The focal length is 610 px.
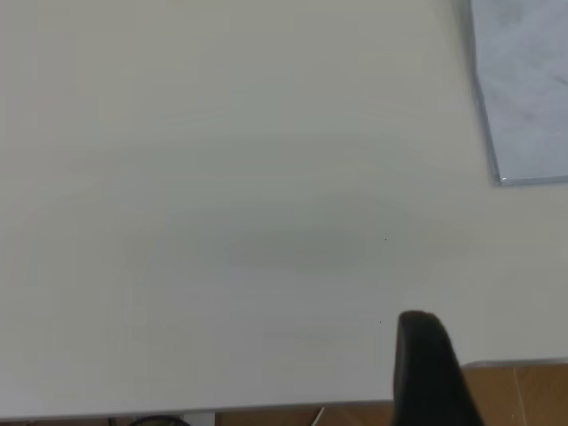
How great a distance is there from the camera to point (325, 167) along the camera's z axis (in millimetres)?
529

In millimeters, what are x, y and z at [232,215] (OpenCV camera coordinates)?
(-43, 2, 512)

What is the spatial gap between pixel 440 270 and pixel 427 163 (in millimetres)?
98

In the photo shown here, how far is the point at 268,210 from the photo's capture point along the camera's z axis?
20.20 inches

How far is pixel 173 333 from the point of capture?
0.470m

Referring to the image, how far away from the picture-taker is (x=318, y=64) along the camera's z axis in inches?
22.72

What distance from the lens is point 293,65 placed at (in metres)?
0.578

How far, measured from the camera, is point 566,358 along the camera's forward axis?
0.451 m

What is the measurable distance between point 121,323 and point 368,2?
1.256 ft

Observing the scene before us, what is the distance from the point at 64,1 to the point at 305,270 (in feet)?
1.223

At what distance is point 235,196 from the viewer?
0.520 metres

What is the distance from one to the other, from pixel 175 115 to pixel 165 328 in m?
0.196

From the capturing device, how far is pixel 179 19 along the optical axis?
607 millimetres

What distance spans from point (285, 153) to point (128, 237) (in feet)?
0.494

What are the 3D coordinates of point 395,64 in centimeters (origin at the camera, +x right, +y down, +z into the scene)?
(10.4, -13.9, 57.3)

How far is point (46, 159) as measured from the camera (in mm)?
542

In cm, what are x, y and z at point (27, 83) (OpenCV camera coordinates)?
(-23.6, -12.0, 57.8)

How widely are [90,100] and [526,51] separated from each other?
0.401 m
